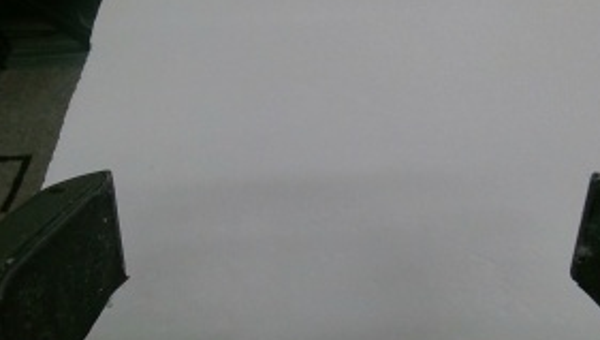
Looking at this photo, what's the depth of point (359, 242)?
Options: 8.6 cm | 17.1 cm
17.1 cm
Give the depth of point (445, 291) relative to the camera.
Options: 7.4 cm | 33.7 cm | 15.8 cm
15.8 cm
Quick check: how far is point (332, 242) from point (336, 279)? Answer in cm.
1.5 cm
Taking 30 cm as the threshold, is point (161, 323) beyond it from the camera?
Options: Yes | No
No
